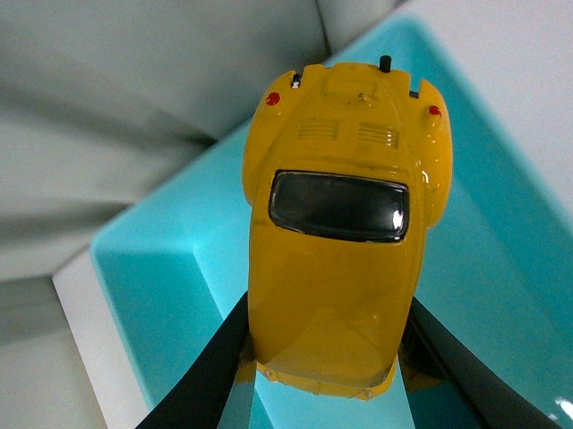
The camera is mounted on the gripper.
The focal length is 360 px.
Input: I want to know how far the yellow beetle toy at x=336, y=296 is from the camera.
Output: 7.1 cm from the camera.
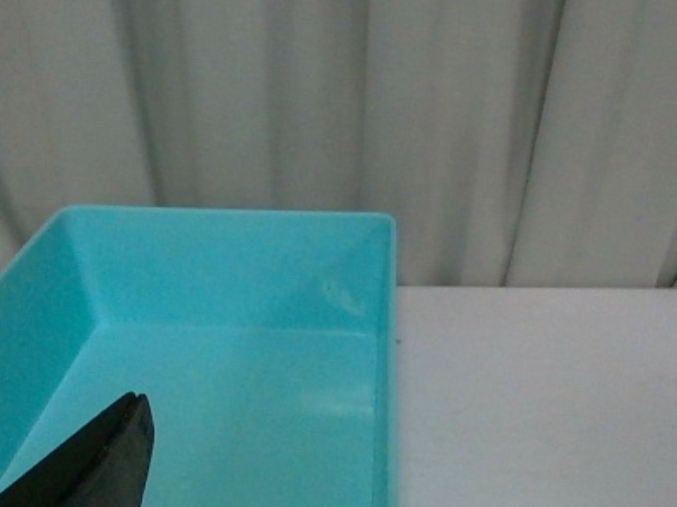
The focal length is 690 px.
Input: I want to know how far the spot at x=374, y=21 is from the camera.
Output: 45.5 cm from the camera.
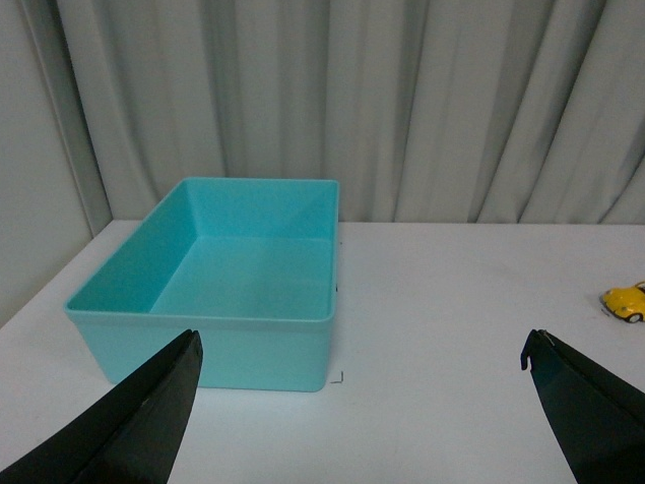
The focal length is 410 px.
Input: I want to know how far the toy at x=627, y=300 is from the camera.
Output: 49.5 cm from the camera.
